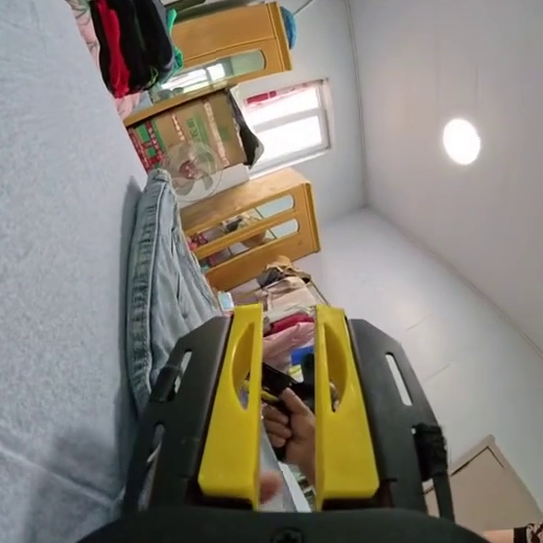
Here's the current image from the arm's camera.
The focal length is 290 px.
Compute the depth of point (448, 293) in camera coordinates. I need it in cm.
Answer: 279.0 cm.
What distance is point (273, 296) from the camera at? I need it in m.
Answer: 2.659 m.
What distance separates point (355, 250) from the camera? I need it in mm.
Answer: 3528 mm.
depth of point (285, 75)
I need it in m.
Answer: 2.813 m.
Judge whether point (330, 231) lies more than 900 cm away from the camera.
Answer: No.
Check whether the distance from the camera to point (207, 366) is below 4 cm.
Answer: No.
